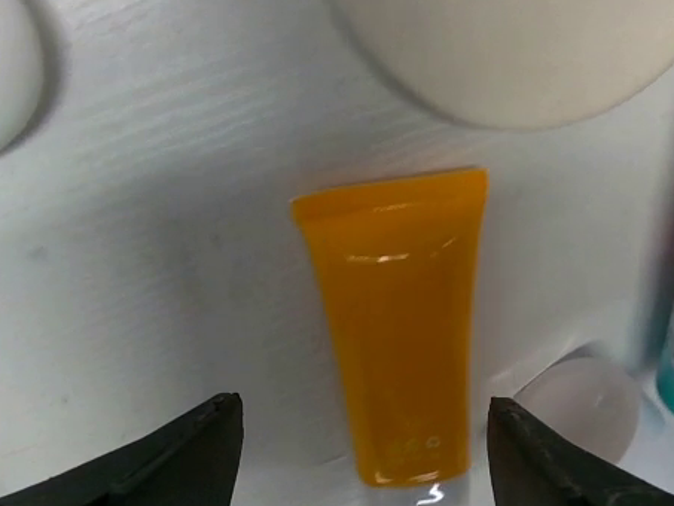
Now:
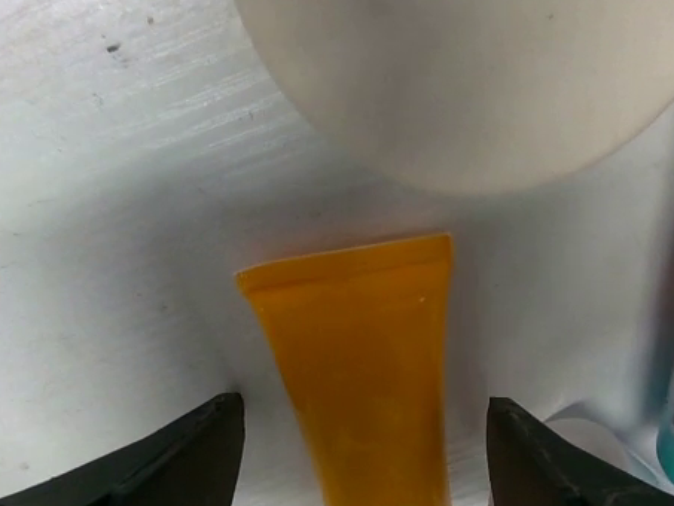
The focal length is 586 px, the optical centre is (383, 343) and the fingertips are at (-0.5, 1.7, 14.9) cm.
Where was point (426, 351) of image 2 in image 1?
[461, 283]
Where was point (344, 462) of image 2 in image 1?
[377, 393]
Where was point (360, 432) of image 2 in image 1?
[395, 363]
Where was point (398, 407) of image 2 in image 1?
[432, 337]
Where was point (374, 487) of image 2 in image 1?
[403, 417]
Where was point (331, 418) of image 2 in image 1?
[369, 347]
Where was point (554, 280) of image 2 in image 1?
[572, 221]
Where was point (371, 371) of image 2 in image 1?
[409, 300]
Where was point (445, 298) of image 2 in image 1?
[479, 232]
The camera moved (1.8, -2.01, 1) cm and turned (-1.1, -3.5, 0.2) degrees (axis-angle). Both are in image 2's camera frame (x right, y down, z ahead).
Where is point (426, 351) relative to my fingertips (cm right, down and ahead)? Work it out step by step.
Match in image 1: (461, 283)
Lens distortion: small
Without the rotation = (461, 283) rotated by (1.1, 3.5, -0.2) degrees = (498, 271)
Shift in y = 271 − 351 = -80 px
Pixels from centre = 271 − 343 = -72 px
Depth = (focal length × move down − pixels from centre × move ahead) / shift = (586 × (-2.01) − (-72) × 1) / (-80) = (-1177.86 − (-72)) / (-80) = -1105.86 / (-80) = 13.8 cm
Right of the camera = (x − centre x) × depth / focal length = (426 − 383) × 13.8 / 586 = 1.0 cm
Down from the camera = (y − centre y) × depth / focal length = (351 − 343) × 13.8 / 586 = 0.2 cm
From the fingertips = (right, down, depth) − fingertips = (1.0, 0.2, 13.8) − (-0.5, 1.7, 14.9) = (1.5, -1.5, -1.1) cm
Between the fingers? maybe
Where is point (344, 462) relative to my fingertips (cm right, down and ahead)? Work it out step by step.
Match in image 1: (377, 393)
Lens distortion: small
Without the rotation = (377, 393) rotated by (1.1, 3.5, -0.2) degrees = (413, 382)
Shift in y = 382 − 462 = -80 px
Pixels from centre = 382 − 343 = 39 px
Depth = (focal length × move down − pixels from centre × move ahead) / shift = (586 × (-2.01) − 39 × 1) / (-80) = (-1177.86 − 39) / (-80) = -1216.86 / (-80) = 15.2 cm
Right of the camera = (x − centre x) × depth / focal length = (344 − 383) × 15.2 / 586 = -1.0 cm
Down from the camera = (y − centre y) × depth / focal length = (462 − 343) × 15.2 / 586 = 3.1 cm
From the fingertips = (right, down, depth) − fingertips = (-1.0, 3.1, 15.2) − (-0.5, 1.7, 14.9) = (-0.5, 1.4, 0.3) cm
Between the fingers? maybe
